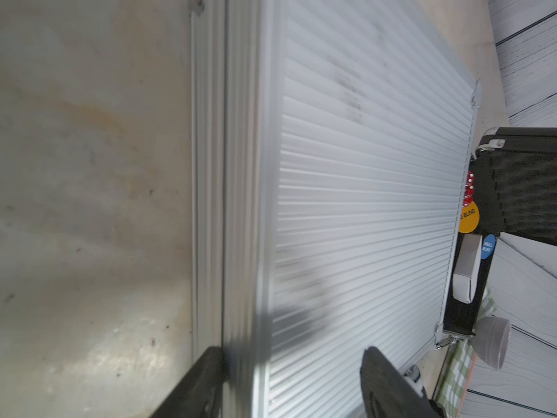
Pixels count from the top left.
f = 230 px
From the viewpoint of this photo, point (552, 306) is 0.558 m away.
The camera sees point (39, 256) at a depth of 0.089 m.
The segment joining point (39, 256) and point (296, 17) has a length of 0.119 m.
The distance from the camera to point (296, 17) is 0.077 m.
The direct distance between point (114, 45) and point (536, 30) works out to 0.573 m.
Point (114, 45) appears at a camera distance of 0.096 m.
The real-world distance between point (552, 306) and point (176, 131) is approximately 0.911 m.
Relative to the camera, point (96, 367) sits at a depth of 0.101 m.
